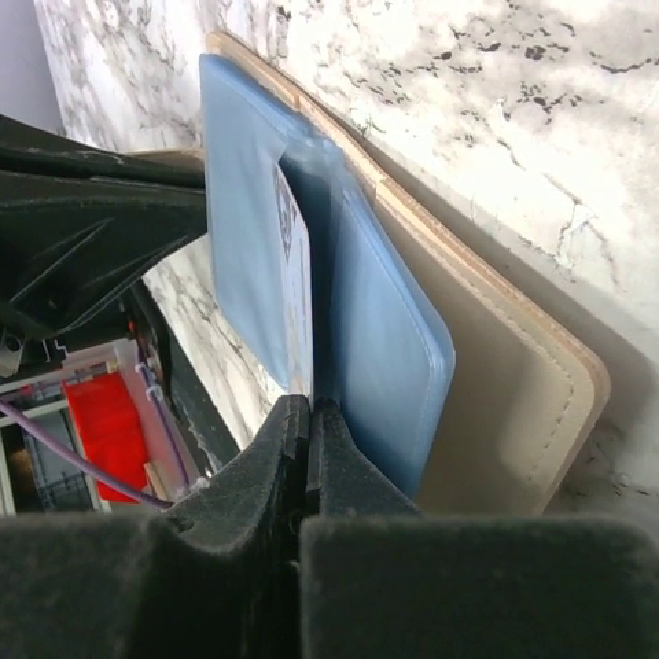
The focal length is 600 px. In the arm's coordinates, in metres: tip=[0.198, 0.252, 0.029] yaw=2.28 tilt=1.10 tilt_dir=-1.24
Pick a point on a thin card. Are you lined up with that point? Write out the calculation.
Thin card: at (293, 227)
Going straight down, the gripper lands at: (376, 387)
Offset right in the image ≈ -0.017 m
Offset up in the image ≈ 0.041 m
Image right, in the arm's axes = (cos(yaw), sin(yaw)) = (cos(2.28), sin(2.28)) = (-0.651, 0.759)
Image up, in the arm's axes = (-sin(yaw), cos(yaw)) = (-0.759, -0.651)
Move = offset right · image right + offset up · image up = -0.017 · (-0.651, 0.759) + 0.041 · (-0.759, -0.651) = (-0.020, -0.040) m
New position = tip + move = (0.198, 0.252) + (-0.020, -0.040) = (0.178, 0.212) m
Length of the move = √((-0.020)² + (-0.040)²) = 0.045 m
Lined up (within 0.02 m)? 0.045 ≥ 0.02, so no
